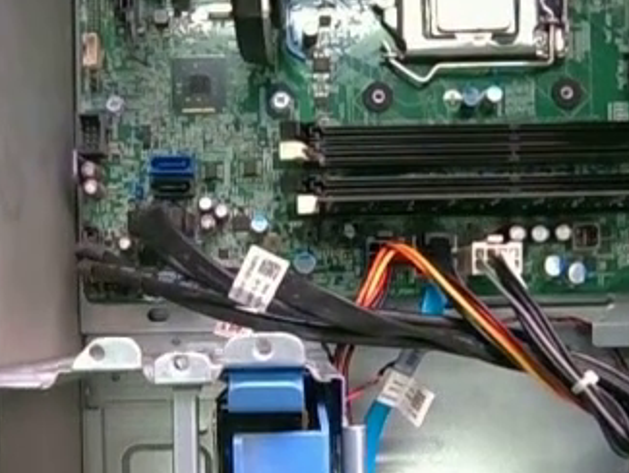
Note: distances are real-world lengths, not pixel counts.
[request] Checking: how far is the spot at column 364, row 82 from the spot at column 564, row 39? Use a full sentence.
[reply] The Euclidean distance from the spot at column 364, row 82 to the spot at column 564, row 39 measures 8.0 centimetres.
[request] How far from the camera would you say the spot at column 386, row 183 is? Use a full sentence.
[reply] The distance from the camera to the spot at column 386, row 183 is 30.1 centimetres.
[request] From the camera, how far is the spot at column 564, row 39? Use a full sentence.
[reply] Looking through the camera, the spot at column 564, row 39 is about 31.9 centimetres away.
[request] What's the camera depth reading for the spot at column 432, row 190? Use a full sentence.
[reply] The depth of the spot at column 432, row 190 is 30.1 centimetres.
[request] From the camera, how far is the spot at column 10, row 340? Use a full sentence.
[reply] The picture puts the spot at column 10, row 340 at a depth of 22.4 centimetres.
